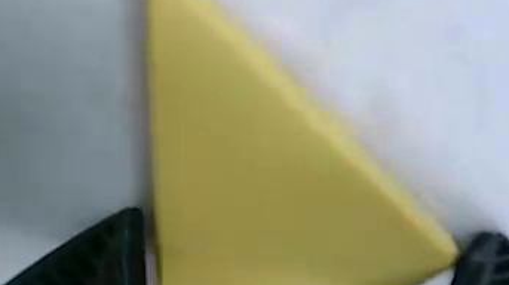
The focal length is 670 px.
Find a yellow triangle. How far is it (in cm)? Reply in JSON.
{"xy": [290, 239], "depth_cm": 11.3}
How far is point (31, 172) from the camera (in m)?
0.114
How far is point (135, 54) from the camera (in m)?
0.101
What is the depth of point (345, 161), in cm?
10.4
